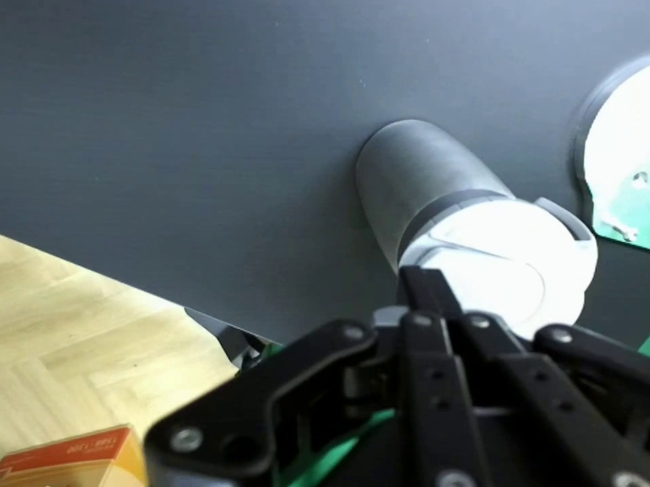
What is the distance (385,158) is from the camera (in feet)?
1.215

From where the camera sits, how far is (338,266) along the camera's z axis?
19.42 inches

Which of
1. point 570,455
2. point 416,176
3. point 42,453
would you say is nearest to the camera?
point 570,455

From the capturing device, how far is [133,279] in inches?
19.39

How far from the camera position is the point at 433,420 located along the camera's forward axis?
83mm

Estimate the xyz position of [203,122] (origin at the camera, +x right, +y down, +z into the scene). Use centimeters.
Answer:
(-10.6, -10.6, 43.5)

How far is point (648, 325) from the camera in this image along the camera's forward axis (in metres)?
0.527

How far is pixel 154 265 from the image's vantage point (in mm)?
487

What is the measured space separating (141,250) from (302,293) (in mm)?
161

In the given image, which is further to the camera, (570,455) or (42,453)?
(42,453)

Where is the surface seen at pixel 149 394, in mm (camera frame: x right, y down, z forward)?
(-518, 447, 1473)

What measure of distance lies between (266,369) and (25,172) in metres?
0.436

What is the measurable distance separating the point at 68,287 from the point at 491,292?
1343 mm

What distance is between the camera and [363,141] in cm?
44.4

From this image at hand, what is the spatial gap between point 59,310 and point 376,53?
4.138 feet

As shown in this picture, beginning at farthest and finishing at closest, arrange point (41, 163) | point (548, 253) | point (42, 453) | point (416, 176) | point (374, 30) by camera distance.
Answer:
point (42, 453), point (41, 163), point (374, 30), point (416, 176), point (548, 253)

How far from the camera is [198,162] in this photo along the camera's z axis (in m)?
0.449

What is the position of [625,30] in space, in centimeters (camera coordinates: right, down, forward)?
(25.2, -17.9, 41.4)

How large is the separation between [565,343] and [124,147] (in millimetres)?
414

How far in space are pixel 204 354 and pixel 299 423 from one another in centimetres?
139.3

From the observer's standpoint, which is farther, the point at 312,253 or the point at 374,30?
the point at 312,253

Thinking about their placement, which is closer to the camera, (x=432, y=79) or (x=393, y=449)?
(x=393, y=449)

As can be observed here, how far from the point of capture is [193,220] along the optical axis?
47.0 centimetres
